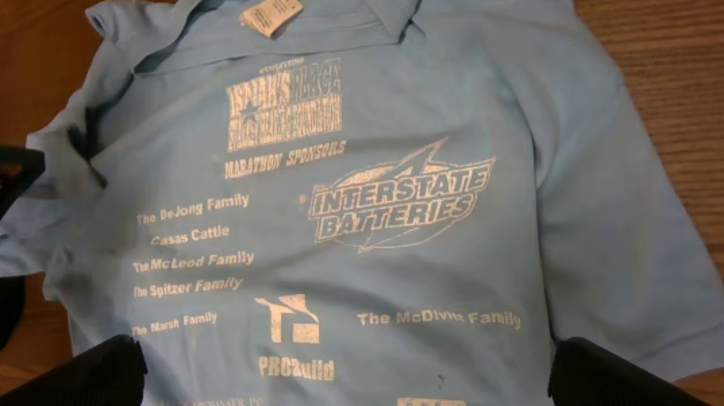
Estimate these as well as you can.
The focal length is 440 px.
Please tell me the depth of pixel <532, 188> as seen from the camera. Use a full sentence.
In this image, the depth of pixel <532, 188> is roughly 23.3 cm.

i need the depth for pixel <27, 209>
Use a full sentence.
Measured from the camera, pixel <27, 209> is 34.0 cm away.

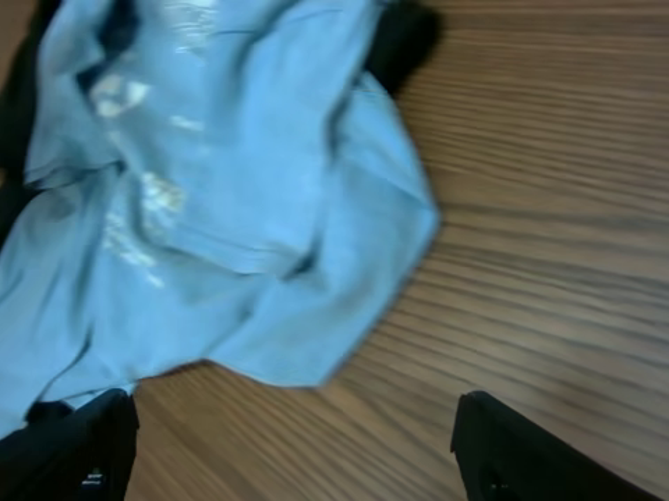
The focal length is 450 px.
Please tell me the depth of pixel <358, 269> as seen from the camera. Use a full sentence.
In this image, the depth of pixel <358, 269> is roughly 21.8 cm.

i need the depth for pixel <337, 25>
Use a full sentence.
Measured from the camera, pixel <337, 25> is 24.2 cm away.

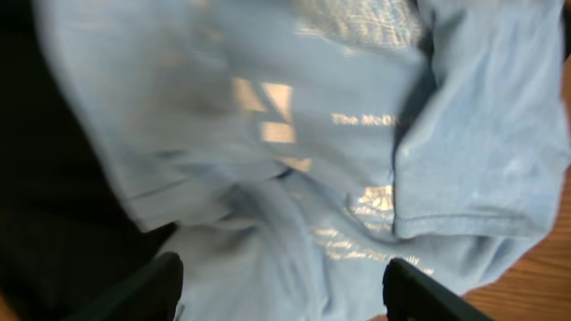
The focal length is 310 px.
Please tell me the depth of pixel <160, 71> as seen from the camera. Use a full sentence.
In this image, the depth of pixel <160, 71> is roughly 19.1 cm.

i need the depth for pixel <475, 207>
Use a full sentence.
Measured from the camera, pixel <475, 207> is 23.3 cm away.

